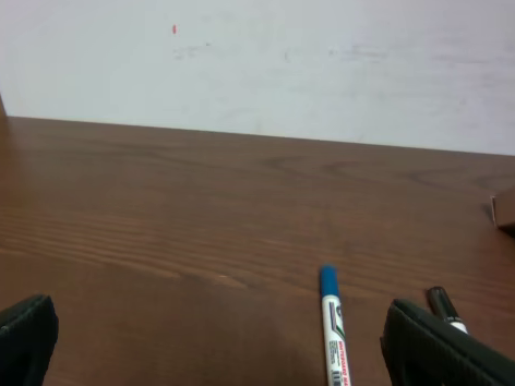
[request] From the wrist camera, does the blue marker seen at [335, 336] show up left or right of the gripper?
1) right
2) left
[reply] 1
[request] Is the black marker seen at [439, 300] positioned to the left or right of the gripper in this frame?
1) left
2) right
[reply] 2
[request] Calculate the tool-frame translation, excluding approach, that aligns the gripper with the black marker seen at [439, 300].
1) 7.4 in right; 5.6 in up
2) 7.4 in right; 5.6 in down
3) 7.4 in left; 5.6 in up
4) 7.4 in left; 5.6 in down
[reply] 2
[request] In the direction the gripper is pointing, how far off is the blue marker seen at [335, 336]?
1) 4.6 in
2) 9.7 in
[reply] 1
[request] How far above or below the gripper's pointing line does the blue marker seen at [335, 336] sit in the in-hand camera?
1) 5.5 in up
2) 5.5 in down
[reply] 2
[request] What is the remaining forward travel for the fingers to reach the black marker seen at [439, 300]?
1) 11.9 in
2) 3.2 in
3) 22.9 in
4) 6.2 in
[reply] 4
